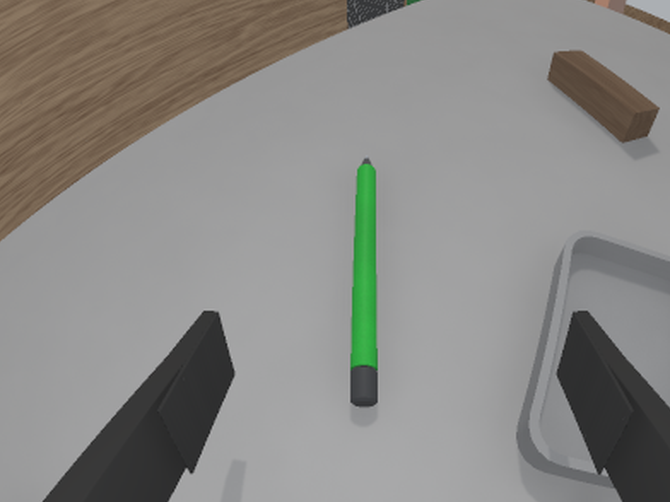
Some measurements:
The depth of the block located at (x=602, y=94) is 224mm.
The distance between the camera and the tray located at (x=646, y=330) comes out to 141mm.
The block located at (x=602, y=94) and the tray located at (x=646, y=330) sit about 168mm from each other.
The distance between the lens and the pen located at (x=364, y=292) is 162mm.
The depth of point (x=366, y=359) is 145mm.
Point (x=633, y=354) lies at roughly 136mm from the camera.
The z-distance from the camera to point (x=390, y=159) is 224mm.
